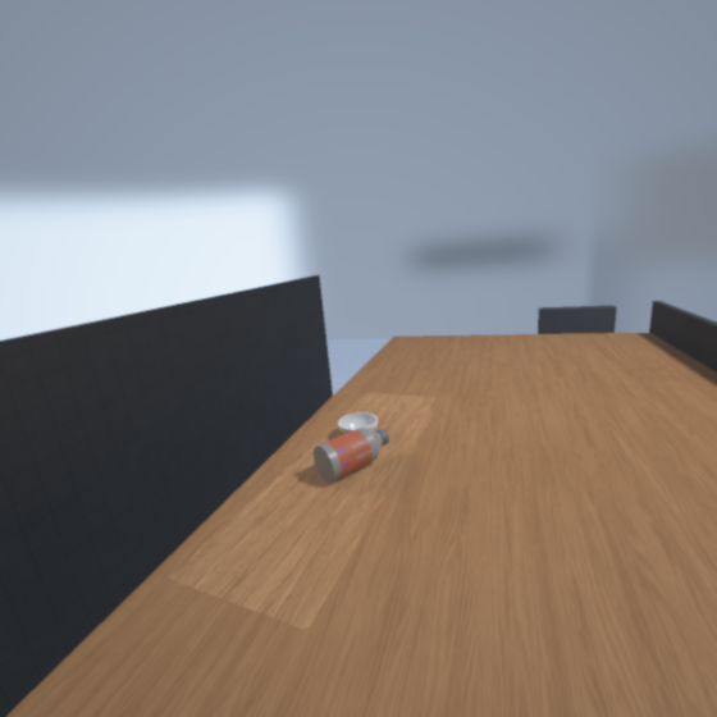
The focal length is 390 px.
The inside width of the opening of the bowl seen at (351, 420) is 0.077 meters.
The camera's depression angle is 15 deg.
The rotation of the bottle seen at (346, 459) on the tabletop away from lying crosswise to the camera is 38 deg.
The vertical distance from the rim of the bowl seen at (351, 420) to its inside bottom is 0.028 meters.
